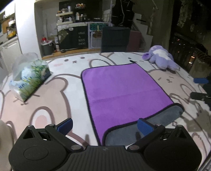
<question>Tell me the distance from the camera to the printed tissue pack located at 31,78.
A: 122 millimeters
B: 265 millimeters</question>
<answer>B</answer>
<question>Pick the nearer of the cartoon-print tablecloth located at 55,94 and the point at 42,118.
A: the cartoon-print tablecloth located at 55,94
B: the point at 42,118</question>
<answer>B</answer>
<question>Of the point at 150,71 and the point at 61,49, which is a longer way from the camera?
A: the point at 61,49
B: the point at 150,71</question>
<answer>A</answer>
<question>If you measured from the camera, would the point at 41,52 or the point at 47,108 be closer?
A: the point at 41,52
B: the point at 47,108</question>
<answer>B</answer>
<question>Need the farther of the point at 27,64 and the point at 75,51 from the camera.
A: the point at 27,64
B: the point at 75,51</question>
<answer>B</answer>
